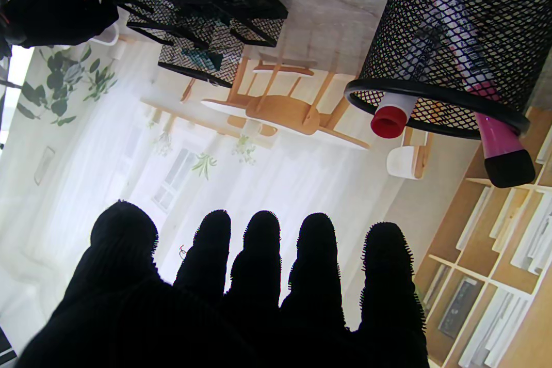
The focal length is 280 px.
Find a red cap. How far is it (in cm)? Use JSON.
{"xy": [389, 121], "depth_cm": 12.7}
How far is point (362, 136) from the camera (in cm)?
44.6
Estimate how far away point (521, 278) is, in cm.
31.7
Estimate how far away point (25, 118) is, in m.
1.132
